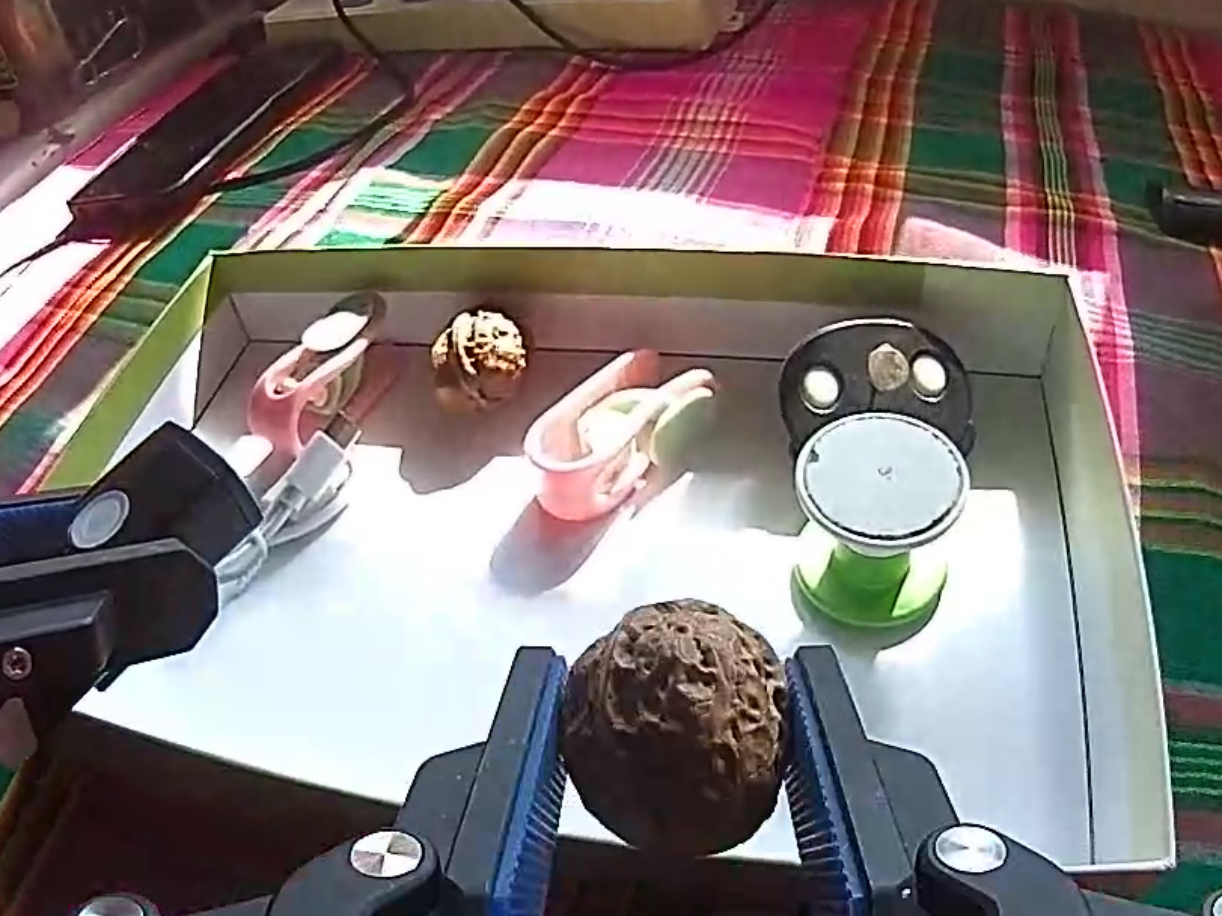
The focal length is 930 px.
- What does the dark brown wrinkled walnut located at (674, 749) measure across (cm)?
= 2.6
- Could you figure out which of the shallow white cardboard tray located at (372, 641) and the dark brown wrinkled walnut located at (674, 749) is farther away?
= shallow white cardboard tray
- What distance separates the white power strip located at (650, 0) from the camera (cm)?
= 39.2
